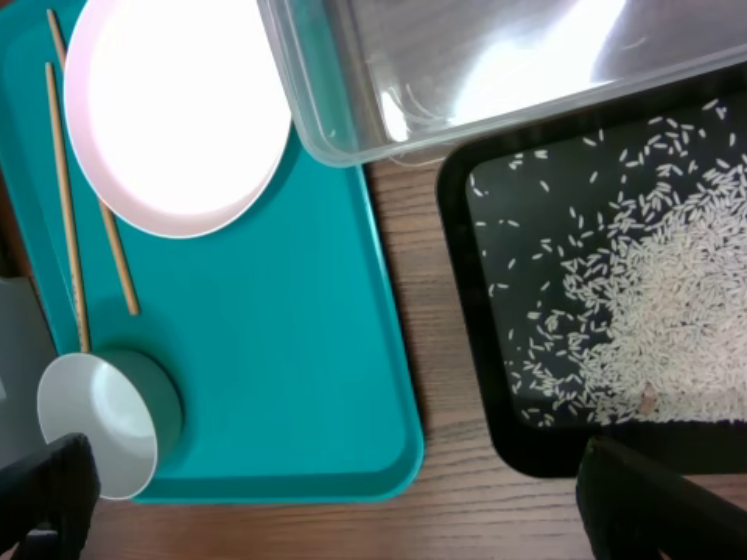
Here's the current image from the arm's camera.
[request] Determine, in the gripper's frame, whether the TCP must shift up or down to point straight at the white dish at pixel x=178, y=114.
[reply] Up
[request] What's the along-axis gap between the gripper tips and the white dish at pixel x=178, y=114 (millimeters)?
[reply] 298 mm
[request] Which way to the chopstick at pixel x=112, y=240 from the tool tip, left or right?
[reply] Left
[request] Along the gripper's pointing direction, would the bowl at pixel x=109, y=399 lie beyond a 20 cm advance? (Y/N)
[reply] Y
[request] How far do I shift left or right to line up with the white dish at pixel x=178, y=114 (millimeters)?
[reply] 112 mm to the left
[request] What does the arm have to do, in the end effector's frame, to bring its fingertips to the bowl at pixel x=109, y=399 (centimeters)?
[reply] 19.6 cm to the left, 20.4 cm down, 27.8 cm forward
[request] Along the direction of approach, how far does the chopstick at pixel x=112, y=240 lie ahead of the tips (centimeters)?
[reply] 30.2 cm
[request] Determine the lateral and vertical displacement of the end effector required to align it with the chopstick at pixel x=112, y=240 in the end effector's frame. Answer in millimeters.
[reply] 178 mm to the left, 67 mm down
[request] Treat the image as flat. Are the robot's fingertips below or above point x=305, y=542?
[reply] Above
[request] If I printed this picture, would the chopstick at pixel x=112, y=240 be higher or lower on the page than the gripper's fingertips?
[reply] Higher
